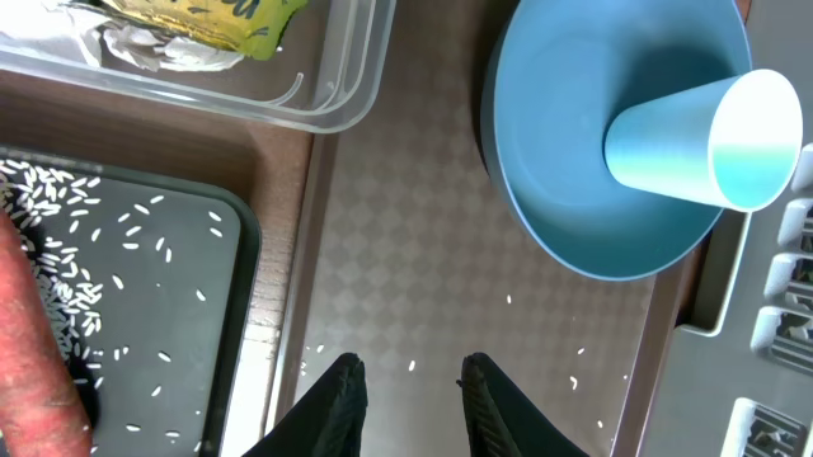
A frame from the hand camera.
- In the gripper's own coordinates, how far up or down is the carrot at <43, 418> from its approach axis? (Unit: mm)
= 80 down
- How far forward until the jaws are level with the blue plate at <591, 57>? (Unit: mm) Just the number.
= 231
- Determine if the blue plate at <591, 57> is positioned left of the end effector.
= no
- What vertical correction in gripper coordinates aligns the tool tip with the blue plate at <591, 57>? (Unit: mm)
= 54 up
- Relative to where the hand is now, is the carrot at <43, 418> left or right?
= left
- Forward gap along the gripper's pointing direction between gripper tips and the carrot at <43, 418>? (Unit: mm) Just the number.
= 52
